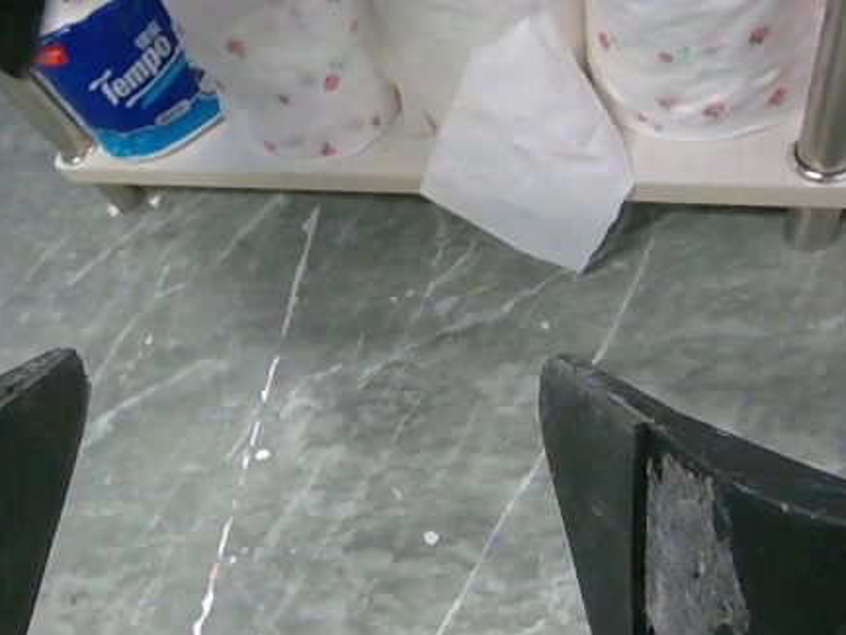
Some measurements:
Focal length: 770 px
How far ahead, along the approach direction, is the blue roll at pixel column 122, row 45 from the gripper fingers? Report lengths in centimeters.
Approximately 30.0cm
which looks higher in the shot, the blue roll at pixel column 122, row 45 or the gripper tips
The blue roll at pixel column 122, row 45
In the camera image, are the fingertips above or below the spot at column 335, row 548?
Above
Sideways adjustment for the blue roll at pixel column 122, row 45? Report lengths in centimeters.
Left by 12.4cm
